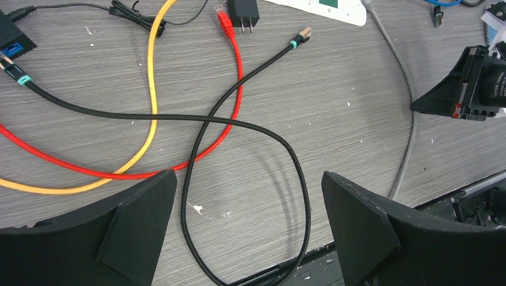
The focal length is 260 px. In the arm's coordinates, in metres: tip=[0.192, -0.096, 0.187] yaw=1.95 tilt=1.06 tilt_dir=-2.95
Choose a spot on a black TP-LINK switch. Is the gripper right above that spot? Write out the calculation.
Black TP-LINK switch: at (16, 44)
Where the gripper would land: (202, 180)
Error right in the image ≈ -0.194 m
Error up in the image ≈ 0.133 m
Image right, in the arm's axes = (cos(yaw), sin(yaw)) = (cos(1.95), sin(1.95)) = (-0.370, 0.929)
Image up, in the arm's axes = (-sin(yaw), cos(yaw)) = (-0.929, -0.370)
Move = error right · image right + error up · image up = -0.194 · (-0.370, 0.929) + 0.133 · (-0.929, -0.370) = (-0.052, -0.229) m
Target = tip + move = (0.192, -0.096) + (-0.052, -0.229) = (0.140, -0.325) m
Distance to move = √((-0.052)² + (-0.229)²) = 0.235 m
Lined up (within 0.02 m)? 0.235 ≥ 0.02, so no
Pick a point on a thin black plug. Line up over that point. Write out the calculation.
Thin black plug: at (243, 22)
Where the gripper would land: (202, 180)
Error right in the image ≈ 0.046 m
Error up in the image ≈ 0.214 m
Image right, in the arm's axes = (cos(yaw), sin(yaw)) = (cos(1.95), sin(1.95)) = (-0.370, 0.929)
Image up, in the arm's axes = (-sin(yaw), cos(yaw)) = (-0.929, -0.370)
Move = error right · image right + error up · image up = 0.046 · (-0.370, 0.929) + 0.214 · (-0.929, -0.370) = (-0.216, -0.036) m
Target = tip + move = (0.192, -0.096) + (-0.216, -0.036) = (-0.024, -0.132) m
Distance to move = √((-0.216)² + (-0.036)²) = 0.219 m
Lined up before the move (within 0.02 m)? 0.219 ≥ 0.02, so no
